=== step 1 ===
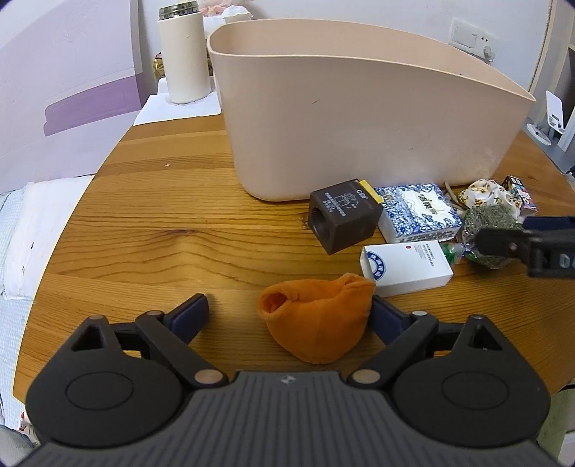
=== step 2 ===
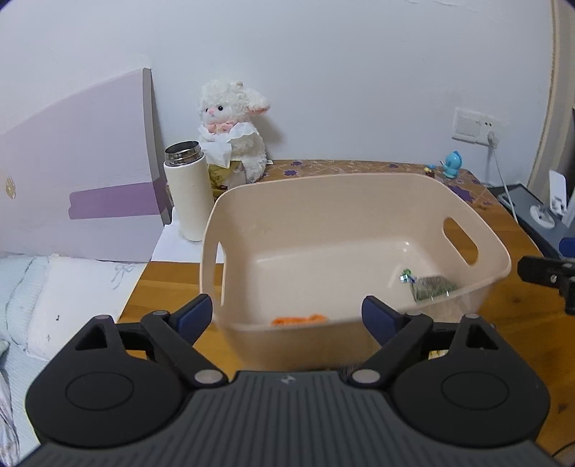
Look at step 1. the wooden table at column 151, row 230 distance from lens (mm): 194
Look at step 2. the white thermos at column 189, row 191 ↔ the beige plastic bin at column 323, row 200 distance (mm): 193
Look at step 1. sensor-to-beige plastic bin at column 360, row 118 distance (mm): 144
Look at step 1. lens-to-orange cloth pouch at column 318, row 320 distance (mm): 128
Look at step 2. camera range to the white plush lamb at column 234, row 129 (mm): 507
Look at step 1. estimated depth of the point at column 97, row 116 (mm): 514
